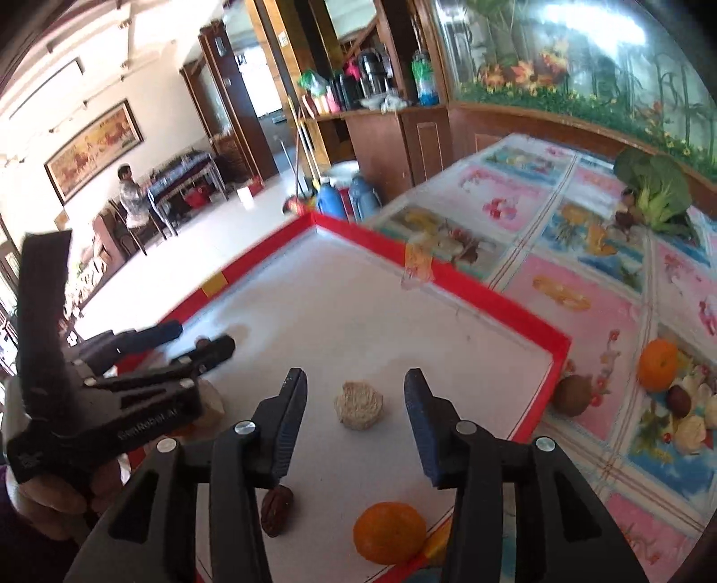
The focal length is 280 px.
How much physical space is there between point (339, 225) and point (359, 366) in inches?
5.32

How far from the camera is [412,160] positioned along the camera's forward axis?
1.226 meters

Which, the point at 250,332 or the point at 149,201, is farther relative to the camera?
the point at 149,201

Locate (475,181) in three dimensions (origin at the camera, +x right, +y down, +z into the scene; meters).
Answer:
(0.151, -0.153, 0.302)

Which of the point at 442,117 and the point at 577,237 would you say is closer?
the point at 577,237

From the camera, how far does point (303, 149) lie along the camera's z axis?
176.6 cm

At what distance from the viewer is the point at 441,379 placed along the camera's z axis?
0.486 feet

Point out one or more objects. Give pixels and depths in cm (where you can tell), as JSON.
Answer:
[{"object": "leafy green vegetable", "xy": [654, 189]}, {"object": "date", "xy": [277, 511], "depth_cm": 10.4}, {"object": "brown round fruit", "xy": [572, 395], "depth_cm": 10.4}, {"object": "pale rough round fruit", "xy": [358, 406], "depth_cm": 13.1}]

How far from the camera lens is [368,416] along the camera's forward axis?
128 millimetres

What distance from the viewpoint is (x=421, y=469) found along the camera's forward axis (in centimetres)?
11.6

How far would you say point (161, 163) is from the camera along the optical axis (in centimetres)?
315.2

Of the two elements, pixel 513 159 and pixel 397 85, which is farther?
pixel 397 85

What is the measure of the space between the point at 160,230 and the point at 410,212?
141.75 inches

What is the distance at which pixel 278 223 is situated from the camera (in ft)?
6.902

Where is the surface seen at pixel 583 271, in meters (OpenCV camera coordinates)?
(0.192, -0.026, 0.174)

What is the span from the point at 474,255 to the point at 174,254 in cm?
293.5

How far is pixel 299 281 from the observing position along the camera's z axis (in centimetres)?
23.0

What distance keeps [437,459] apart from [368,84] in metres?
1.720
